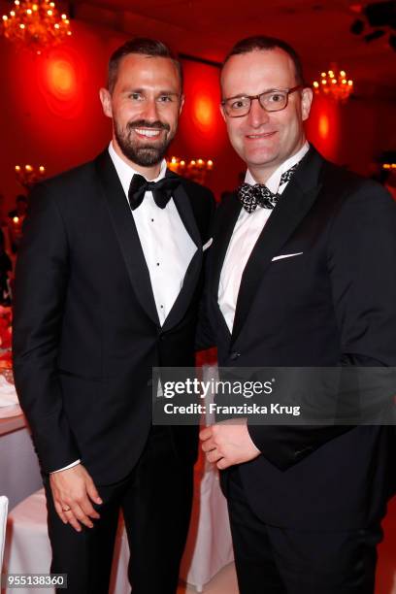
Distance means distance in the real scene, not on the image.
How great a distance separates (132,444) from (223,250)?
2.14 feet

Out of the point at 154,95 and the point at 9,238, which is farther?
the point at 9,238

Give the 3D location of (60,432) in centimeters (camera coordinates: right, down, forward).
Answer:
(-38, 37, 169)

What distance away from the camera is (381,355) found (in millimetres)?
1442

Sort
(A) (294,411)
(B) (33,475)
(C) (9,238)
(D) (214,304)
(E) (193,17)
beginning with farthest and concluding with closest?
(E) (193,17), (C) (9,238), (B) (33,475), (D) (214,304), (A) (294,411)

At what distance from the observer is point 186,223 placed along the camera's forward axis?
6.65 ft

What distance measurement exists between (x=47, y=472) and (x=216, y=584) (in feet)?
5.24

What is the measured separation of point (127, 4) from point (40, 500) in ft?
30.5

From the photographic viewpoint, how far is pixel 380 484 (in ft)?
5.41

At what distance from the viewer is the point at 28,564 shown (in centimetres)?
219

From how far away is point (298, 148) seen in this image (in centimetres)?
183

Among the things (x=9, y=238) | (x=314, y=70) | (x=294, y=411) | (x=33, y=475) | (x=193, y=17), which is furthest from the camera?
(x=314, y=70)

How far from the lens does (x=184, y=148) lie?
13.3 m

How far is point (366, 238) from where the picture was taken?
1.47 metres

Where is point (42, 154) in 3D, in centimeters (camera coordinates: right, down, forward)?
(-258, -235, 1017)

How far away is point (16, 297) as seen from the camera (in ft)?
5.60

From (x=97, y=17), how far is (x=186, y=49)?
8.40 feet

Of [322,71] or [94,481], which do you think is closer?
[94,481]

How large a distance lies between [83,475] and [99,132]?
10179 mm

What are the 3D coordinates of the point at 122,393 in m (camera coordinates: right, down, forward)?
(-0.22, 0.28, 1.81)

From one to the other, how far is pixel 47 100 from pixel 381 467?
31.9ft

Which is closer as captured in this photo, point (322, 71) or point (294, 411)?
point (294, 411)

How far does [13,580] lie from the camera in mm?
2164
